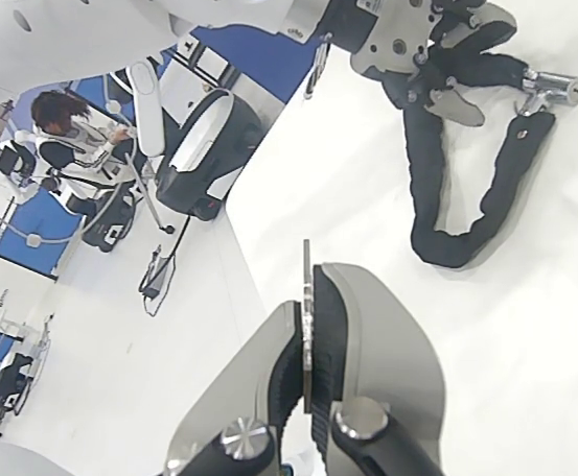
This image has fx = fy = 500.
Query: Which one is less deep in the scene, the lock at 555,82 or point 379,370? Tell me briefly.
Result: The closer one is point 379,370.
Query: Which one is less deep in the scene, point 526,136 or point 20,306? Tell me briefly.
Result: The closer one is point 526,136.
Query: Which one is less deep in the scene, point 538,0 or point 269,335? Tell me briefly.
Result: The closer one is point 269,335.
